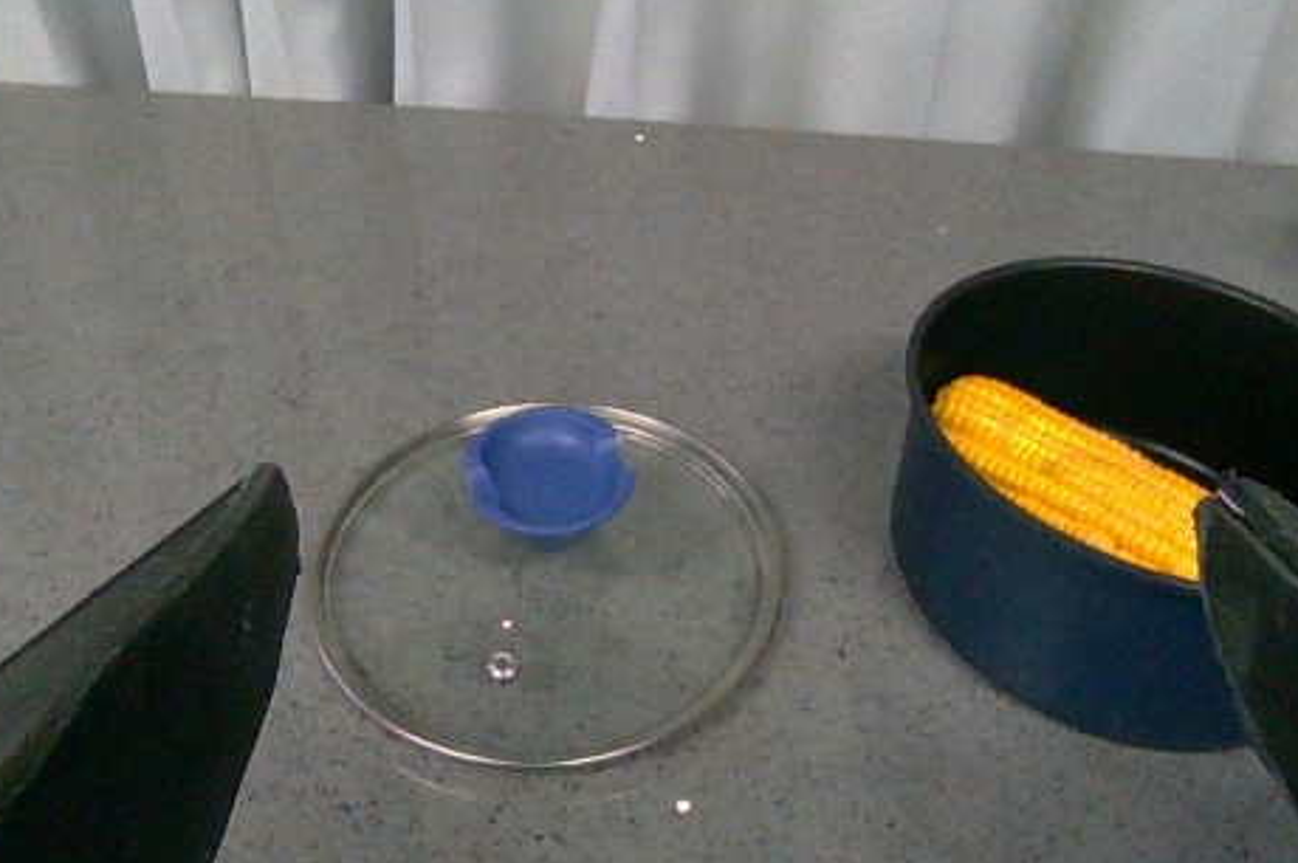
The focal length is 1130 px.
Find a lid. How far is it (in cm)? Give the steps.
Location: (500, 652)
Edge pixels: (317, 586), (780, 586)
Size in the image = 780 - 317 = 463 px
Real size: about 16.5 cm
Distance = focal length * real size / size in the image = 1130 * 16.5 / 463 = 40.3 cm
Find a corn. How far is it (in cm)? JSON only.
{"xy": [1059, 469], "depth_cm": 38.6}
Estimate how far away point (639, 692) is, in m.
0.366
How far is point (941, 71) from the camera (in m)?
0.714
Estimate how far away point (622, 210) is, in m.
0.645
